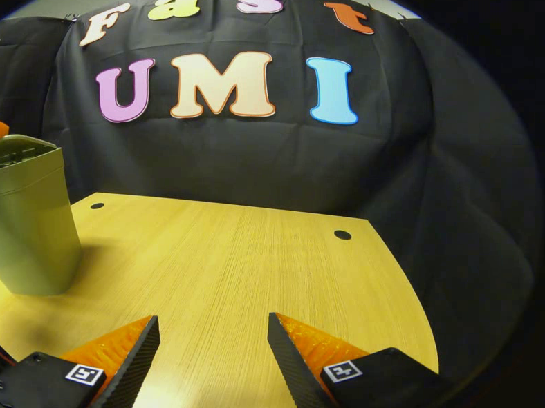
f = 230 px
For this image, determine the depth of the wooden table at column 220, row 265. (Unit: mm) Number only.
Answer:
402
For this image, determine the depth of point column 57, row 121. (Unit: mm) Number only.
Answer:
639
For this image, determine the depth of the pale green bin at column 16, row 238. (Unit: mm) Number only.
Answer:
161
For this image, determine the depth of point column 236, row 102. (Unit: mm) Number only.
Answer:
645
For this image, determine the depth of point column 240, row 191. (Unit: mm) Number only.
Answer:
739
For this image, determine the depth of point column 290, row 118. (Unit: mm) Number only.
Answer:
653
